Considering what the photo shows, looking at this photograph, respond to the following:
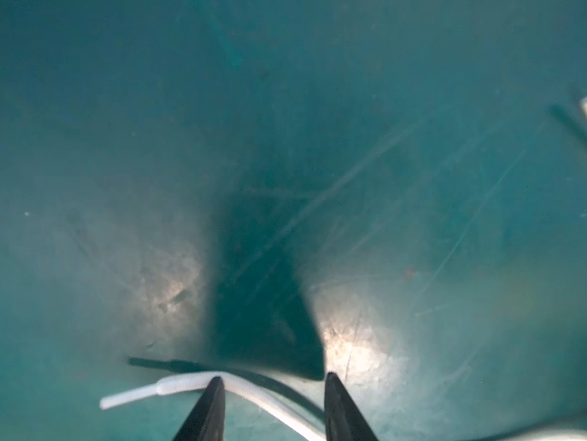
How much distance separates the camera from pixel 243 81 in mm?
74

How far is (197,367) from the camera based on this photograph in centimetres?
9.1

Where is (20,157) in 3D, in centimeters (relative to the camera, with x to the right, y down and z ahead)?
(-8.2, -1.8, 6.9)

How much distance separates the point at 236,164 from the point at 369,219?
48mm

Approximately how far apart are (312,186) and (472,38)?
6.0 centimetres

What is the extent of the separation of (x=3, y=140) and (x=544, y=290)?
0.192 m

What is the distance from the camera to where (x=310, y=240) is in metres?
0.086

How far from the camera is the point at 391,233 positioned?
9.0 cm

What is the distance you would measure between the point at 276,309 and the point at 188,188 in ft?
0.164

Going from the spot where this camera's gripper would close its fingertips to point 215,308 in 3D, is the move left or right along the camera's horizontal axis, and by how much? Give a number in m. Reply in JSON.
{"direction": "left", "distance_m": 0.021}

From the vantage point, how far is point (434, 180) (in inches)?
3.44

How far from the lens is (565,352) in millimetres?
110

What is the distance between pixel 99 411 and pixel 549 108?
191 mm

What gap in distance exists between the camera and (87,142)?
71 millimetres

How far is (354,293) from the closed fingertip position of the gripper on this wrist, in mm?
44

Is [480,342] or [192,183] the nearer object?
[192,183]

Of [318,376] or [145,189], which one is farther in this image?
[318,376]

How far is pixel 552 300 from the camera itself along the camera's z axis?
104mm

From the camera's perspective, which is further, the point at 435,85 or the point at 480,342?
the point at 480,342

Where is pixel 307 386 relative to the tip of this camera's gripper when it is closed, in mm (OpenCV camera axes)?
(14, 6, 9)

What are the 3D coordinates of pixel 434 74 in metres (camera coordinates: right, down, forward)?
(0.042, -0.040, 0.081)

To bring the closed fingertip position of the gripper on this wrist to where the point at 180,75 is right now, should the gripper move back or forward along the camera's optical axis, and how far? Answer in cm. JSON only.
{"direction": "back", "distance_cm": 1.9}

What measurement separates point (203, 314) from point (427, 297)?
8.5 cm

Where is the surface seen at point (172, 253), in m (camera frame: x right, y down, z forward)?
(-0.041, 0.011, 0.081)

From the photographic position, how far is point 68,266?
0.254 feet
